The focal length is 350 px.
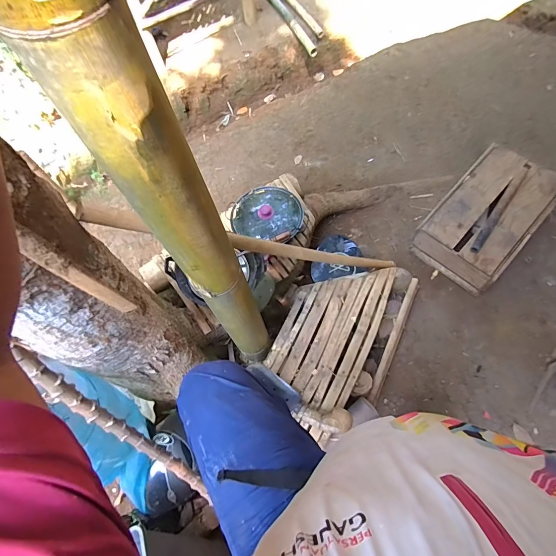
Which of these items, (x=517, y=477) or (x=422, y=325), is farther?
(x=422, y=325)

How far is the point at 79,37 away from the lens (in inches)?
11.21

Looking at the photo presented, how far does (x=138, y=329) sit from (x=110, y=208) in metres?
0.32

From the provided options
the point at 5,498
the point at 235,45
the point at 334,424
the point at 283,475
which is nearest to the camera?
the point at 5,498

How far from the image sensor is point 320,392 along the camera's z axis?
1099 mm

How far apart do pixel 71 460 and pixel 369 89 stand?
2340 mm

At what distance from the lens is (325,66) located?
2523mm

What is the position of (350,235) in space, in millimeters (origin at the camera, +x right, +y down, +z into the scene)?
(333, -196, 1571)

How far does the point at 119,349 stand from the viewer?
81.8 centimetres

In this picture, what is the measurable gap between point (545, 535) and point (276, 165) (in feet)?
6.03

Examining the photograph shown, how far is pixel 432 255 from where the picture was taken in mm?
1443

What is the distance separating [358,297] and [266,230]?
478 millimetres

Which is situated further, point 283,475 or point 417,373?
point 417,373

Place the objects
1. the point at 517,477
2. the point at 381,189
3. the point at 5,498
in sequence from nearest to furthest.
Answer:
the point at 5,498
the point at 517,477
the point at 381,189

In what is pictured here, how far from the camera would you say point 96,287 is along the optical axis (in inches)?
21.15

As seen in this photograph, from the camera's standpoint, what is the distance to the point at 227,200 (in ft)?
5.85

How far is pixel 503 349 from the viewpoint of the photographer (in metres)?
1.33

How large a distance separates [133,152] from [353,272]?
47.96 inches

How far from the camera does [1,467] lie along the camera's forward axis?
0.14 m

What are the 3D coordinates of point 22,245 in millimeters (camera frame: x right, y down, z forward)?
(-300, -38, 427)

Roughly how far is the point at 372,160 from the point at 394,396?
117.8 centimetres

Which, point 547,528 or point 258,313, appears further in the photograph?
point 258,313

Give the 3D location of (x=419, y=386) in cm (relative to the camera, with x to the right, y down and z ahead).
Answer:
(55.5, 42.3, 132.2)
